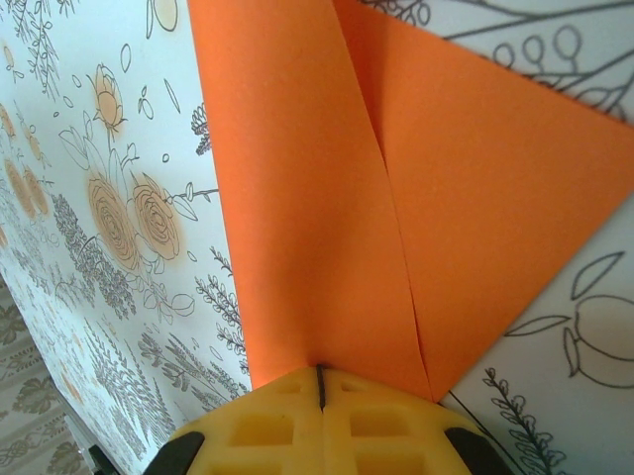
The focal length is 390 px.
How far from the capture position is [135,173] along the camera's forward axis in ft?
0.402

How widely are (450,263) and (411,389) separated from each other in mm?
30

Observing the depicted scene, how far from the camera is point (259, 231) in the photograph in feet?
0.277

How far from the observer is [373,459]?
5.7 cm

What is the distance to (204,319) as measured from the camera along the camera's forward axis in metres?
0.128

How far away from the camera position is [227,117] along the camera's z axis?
0.078 meters

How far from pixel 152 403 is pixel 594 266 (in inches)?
9.26

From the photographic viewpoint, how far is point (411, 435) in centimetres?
6.4

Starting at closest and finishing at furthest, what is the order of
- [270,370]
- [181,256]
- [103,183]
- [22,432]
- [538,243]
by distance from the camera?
1. [538,243]
2. [270,370]
3. [181,256]
4. [103,183]
5. [22,432]

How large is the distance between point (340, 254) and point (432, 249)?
0.74 inches

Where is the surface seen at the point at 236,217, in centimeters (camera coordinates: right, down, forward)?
(-1.9, -0.5, 8.9)

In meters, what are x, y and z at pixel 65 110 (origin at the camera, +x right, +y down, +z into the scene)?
(-0.095, -0.048, 0.143)

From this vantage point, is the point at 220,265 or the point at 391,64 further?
the point at 220,265

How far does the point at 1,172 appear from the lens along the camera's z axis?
267 millimetres

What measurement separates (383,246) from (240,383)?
86 mm

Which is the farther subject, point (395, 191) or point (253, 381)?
point (253, 381)

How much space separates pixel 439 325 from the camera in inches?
2.58

